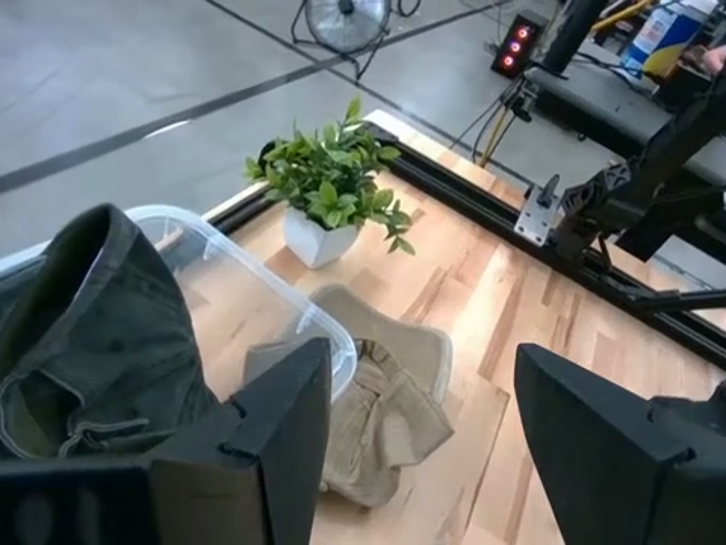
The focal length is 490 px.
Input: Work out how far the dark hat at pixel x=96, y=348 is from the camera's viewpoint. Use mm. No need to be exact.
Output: 317mm
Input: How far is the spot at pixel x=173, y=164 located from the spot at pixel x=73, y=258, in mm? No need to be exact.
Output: 1996mm
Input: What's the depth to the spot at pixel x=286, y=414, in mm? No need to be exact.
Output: 72mm
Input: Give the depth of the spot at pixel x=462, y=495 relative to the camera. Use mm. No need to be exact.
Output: 428mm
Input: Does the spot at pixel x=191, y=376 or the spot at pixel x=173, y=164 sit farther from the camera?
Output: the spot at pixel x=173, y=164
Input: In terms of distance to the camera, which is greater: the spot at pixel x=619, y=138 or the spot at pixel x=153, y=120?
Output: the spot at pixel x=153, y=120
